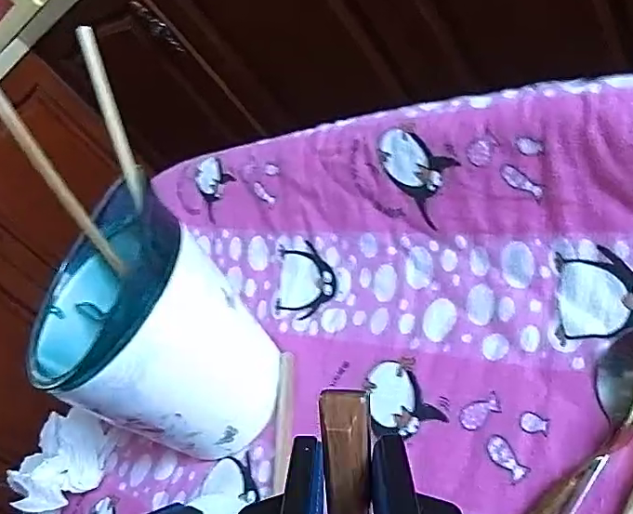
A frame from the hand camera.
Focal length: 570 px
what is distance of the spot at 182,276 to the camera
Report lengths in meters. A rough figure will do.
0.27m.

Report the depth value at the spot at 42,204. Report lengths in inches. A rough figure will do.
46in.

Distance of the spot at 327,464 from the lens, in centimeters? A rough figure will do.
11cm.

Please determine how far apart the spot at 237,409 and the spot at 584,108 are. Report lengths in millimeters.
240mm.

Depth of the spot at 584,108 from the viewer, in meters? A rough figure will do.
0.25m.

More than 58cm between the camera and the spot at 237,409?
No.

